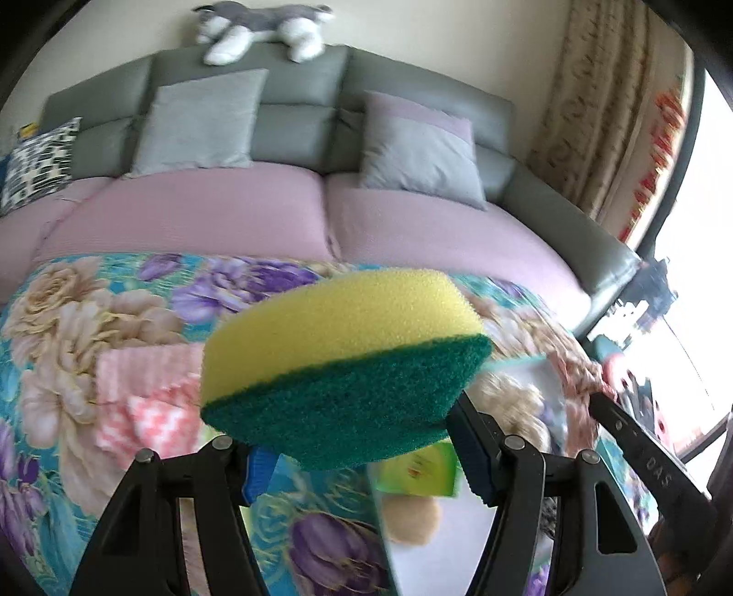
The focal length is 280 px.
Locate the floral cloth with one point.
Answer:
(68, 321)

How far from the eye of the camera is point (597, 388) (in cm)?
15.0

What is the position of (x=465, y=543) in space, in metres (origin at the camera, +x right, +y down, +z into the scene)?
(0.089, 0.201, 0.177)

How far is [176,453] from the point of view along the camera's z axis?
162mm

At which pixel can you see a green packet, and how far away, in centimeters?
(421,471), 19.0 centimeters

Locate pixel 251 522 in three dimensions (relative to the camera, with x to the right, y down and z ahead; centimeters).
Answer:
(-9.0, 16.3, 16.4)

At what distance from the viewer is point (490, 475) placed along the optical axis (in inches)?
2.57

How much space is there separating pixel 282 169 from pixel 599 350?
1.270m

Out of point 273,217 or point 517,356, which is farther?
point 273,217

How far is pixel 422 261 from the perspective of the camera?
19.98 inches

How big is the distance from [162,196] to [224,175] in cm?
17.5

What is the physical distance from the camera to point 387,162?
69.8cm

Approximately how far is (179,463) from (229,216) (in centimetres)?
50.4

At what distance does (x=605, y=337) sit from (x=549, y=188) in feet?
2.224

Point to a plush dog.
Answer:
(260, 28)

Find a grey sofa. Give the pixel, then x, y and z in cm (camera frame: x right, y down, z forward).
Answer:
(293, 91), at (-24.6, -76.7, 71.4)

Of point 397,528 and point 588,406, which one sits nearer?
point 588,406

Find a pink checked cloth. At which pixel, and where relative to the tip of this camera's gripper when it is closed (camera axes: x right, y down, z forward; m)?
(147, 404), offset (-0.175, 0.036, 0.038)

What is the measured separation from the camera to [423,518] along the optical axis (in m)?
0.182

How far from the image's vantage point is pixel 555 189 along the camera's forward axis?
44.09 inches

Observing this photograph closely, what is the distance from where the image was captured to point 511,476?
0.206 feet

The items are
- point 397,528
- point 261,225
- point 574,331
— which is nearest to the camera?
point 397,528
